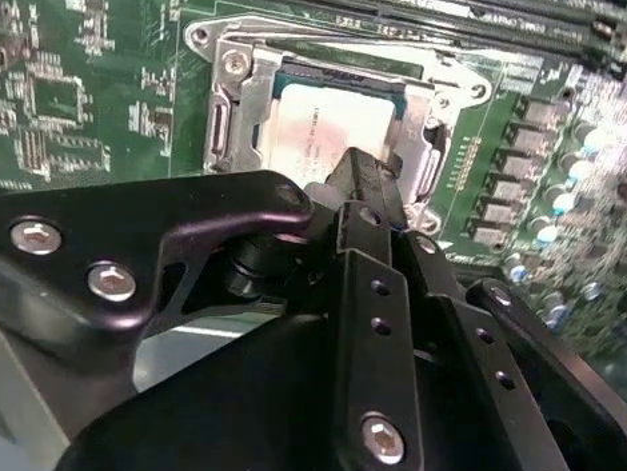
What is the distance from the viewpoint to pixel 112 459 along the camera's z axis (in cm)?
5.6

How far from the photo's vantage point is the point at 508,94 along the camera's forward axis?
7.13 inches

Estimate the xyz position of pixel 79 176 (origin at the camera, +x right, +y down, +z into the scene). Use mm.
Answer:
(-86, -22, 195)

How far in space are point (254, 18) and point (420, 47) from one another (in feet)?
0.179

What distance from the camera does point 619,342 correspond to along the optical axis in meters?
0.252

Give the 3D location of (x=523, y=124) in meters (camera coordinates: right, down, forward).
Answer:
(0.075, -0.040, 0.185)

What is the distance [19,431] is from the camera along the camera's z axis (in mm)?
70

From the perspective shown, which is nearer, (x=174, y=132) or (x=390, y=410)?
(x=390, y=410)

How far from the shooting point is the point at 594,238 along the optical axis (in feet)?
0.715

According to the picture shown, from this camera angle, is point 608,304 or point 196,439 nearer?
point 196,439

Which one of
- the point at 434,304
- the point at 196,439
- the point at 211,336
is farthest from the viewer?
the point at 211,336

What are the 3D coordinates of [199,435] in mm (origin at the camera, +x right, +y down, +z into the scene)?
(-13, 23, 63)

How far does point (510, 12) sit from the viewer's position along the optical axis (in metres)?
0.163

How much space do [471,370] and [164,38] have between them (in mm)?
140

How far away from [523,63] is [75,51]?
149 mm

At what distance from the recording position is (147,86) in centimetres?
17.6

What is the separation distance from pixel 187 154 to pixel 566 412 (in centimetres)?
14.5

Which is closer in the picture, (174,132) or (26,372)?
(26,372)

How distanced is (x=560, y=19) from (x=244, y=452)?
6.48 inches

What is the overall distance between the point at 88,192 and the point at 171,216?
1.3cm

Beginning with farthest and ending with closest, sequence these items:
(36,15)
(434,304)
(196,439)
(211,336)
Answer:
(211,336)
(36,15)
(434,304)
(196,439)

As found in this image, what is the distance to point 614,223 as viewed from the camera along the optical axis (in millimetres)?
214

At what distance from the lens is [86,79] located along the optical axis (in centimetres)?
17.5
